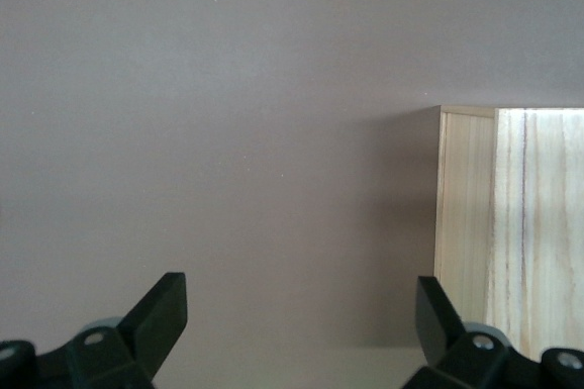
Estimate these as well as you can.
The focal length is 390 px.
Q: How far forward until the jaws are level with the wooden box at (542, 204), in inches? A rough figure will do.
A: 10 in.
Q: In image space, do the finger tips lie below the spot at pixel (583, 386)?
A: No.
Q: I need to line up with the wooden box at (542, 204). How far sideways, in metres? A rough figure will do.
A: Right 0.24 m.
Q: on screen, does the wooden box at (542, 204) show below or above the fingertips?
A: Above.
